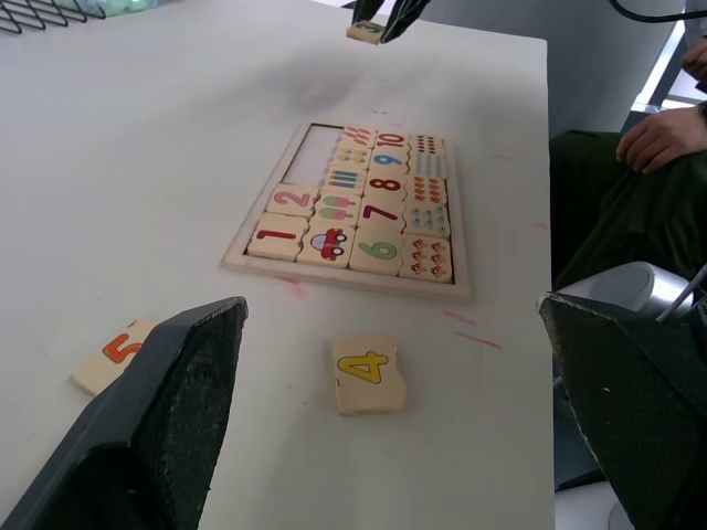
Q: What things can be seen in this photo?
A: A wooden number puzzle, loose puzzle pieces, a table, black gripper parts and part of a person.
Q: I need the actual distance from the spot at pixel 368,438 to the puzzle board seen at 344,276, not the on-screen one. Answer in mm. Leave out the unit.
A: 90
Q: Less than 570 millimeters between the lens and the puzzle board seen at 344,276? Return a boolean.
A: True
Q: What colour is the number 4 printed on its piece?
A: Yellow.
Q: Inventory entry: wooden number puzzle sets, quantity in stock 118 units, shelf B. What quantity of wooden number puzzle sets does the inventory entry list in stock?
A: The entry lists 118 units in stock.
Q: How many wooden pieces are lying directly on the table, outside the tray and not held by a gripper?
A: There are two wooden pieces lying directly on the table.
